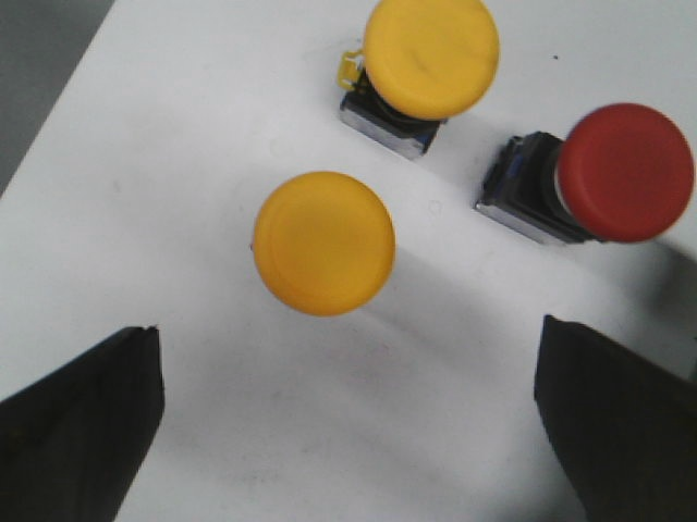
### depth from camera for the spot at column 236, row 128
(Unit: cm)
The spot at column 236, row 128 sits about 21.5 cm away.

### Are the camera and the spot at column 518, row 365 separated by more than 10 cm?
Yes.

### How far does the spot at column 337, row 37 lie from the point of view of this shot, in cm?
I'd say 22.0 cm.

### From the camera, how far is the spot at column 144, row 264, in cm?
21.1 cm from the camera.

